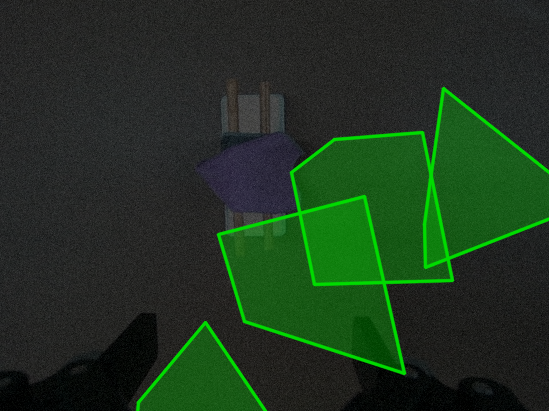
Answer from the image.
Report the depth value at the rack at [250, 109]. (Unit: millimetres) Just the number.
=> 556
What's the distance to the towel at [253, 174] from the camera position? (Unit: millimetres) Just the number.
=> 447
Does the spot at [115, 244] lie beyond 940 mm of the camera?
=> No.
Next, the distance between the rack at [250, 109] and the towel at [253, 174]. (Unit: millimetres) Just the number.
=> 164
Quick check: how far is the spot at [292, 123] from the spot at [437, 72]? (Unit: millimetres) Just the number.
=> 254
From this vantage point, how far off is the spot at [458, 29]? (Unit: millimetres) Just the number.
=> 536
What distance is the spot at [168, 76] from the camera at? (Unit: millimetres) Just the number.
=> 558
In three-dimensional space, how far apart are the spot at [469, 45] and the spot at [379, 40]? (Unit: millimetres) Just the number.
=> 149
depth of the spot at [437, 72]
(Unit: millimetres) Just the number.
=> 546
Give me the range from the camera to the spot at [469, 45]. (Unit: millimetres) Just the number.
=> 539
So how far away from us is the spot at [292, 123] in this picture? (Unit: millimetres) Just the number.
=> 565
